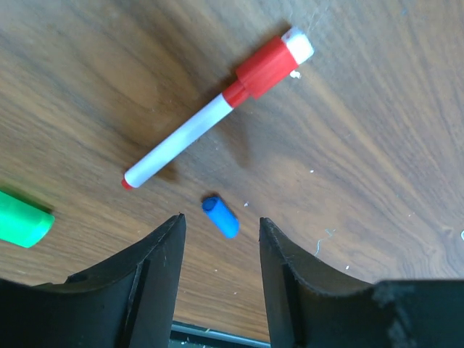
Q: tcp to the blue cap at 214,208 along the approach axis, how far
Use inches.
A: 0.8
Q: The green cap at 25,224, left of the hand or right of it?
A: left
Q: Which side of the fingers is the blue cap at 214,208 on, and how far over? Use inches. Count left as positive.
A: +0.2
